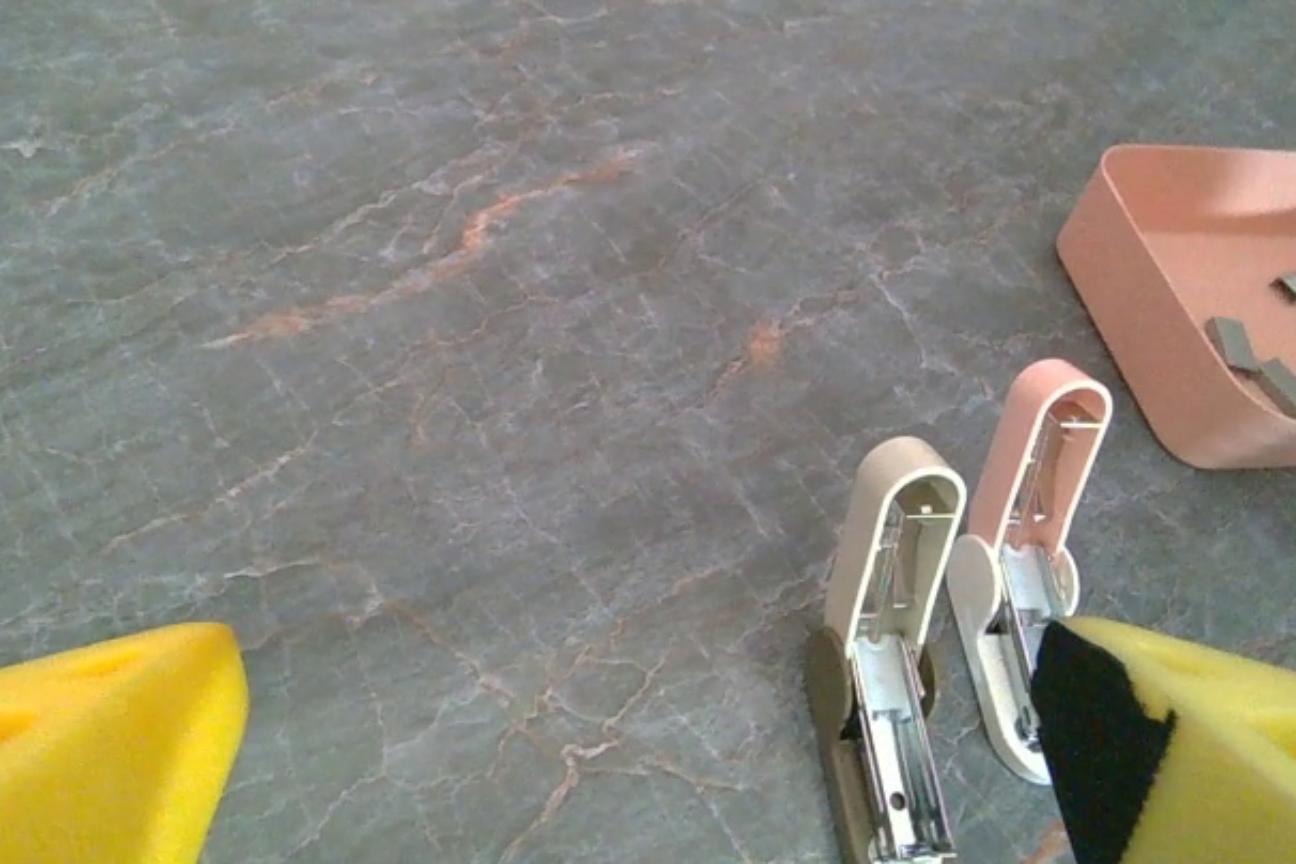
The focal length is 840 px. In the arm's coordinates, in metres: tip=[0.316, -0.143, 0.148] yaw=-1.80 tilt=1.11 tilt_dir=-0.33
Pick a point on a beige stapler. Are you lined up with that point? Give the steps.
Beige stapler: pixel (888, 661)
Where the gripper would land if lowered vertically: (530, 838)
Offset right in the image: about 0.089 m
Offset up in the image: about 0.039 m
Image right, in the arm's axes = (cos(yaw), sin(yaw)) = (cos(-1.80), sin(-1.80)) = (-0.227, -0.974)
Image up, in the arm's axes = (-sin(yaw), cos(yaw)) = (0.974, -0.227)
Move = offset right * image right + offset up * image up = 0.089 * (-0.227, -0.974) + 0.039 * (0.974, -0.227) = (0.018, -0.096) m
New position = tip + move = (0.316, -0.143) + (0.018, -0.096) = (0.334, -0.239) m
Length of the move = sqrt(0.018^2 + (-0.096)^2) = 0.098 m
Lined up (within 0.02 m)? 0.098 >= 0.02, so no
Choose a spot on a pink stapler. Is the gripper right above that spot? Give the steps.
Pink stapler: pixel (1034, 544)
Where the gripper would land if lowered vertically: (530, 838)
Offset right in the image: about 0.140 m
Offset up in the image: about 0.076 m
Image right, in the arm's axes = (cos(yaw), sin(yaw)) = (cos(-1.80), sin(-1.80)) = (-0.227, -0.974)
Image up, in the arm's axes = (-sin(yaw), cos(yaw)) = (0.974, -0.227)
Move = offset right * image right + offset up * image up = 0.140 * (-0.227, -0.974) + 0.076 * (0.974, -0.227) = (0.042, -0.154) m
New position = tip + move = (0.316, -0.143) + (0.042, -0.154) = (0.358, -0.297) m
Length of the move = sqrt(0.042^2 + (-0.154)^2) = 0.160 m
Lined up (within 0.02 m)? 0.160 >= 0.02, so no
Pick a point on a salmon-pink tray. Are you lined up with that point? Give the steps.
Salmon-pink tray: pixel (1140, 266)
Where the gripper would land if lowered vertically: (530, 838)
Offset right in the image: about 0.205 m
Offset up in the image: about 0.180 m
Image right, in the arm's axes = (cos(yaw), sin(yaw)) = (cos(-1.80), sin(-1.80)) = (-0.227, -0.974)
Image up, in the arm's axes = (-sin(yaw), cos(yaw)) = (0.974, -0.227)
Move = offset right * image right + offset up * image up = 0.205 * (-0.227, -0.974) + 0.180 * (0.974, -0.227) = (0.129, -0.241) m
New position = tip + move = (0.316, -0.143) + (0.129, -0.241) = (0.445, -0.384) m
Length of the move = sqrt(0.129^2 + (-0.241)^2) = 0.273 m
Lined up (within 0.02 m)? 0.273 >= 0.02, so no
